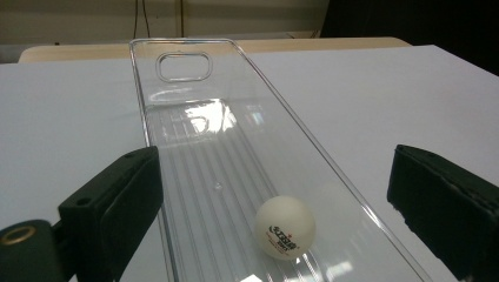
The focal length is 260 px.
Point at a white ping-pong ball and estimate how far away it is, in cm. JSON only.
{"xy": [285, 227], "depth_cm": 15.4}
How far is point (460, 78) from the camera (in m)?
0.471
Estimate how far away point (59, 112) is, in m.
0.256
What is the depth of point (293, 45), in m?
0.525
